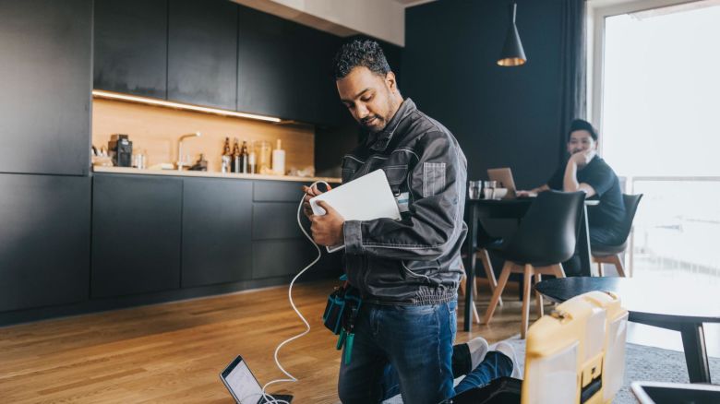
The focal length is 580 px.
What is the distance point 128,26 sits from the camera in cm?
363

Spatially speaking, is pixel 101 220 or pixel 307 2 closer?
pixel 101 220

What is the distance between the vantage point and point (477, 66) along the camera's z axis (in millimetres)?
4973

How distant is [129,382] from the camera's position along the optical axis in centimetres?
221

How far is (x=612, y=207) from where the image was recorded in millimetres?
3686

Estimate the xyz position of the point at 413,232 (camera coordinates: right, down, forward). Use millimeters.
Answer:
(121, 70, 1317)

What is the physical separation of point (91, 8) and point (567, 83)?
10.8 feet

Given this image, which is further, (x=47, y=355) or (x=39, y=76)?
(x=39, y=76)

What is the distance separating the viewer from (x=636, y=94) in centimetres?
444

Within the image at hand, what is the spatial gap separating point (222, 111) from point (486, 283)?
2.54 m

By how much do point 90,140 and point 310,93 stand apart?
2.04 metres

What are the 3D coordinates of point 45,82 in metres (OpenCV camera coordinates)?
(-1.69, -0.64, 3.12)

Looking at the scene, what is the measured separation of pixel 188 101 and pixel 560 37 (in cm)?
283

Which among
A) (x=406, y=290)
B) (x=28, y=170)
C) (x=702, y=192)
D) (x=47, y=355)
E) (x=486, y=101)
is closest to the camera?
(x=406, y=290)

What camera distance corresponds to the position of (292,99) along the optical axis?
4762 mm

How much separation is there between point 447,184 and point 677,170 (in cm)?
357

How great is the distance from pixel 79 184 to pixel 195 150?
4.59ft

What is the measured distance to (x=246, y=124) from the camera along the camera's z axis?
4.93 meters

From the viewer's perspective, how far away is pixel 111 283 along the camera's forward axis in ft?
11.2

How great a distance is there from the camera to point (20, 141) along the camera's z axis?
3029mm

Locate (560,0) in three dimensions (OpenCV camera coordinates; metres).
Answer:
(1.55, -1.56, 4.46)

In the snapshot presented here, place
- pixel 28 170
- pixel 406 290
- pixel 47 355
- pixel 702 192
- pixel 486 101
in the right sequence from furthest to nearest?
pixel 486 101, pixel 702 192, pixel 28 170, pixel 47 355, pixel 406 290

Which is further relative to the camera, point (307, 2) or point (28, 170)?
point (307, 2)
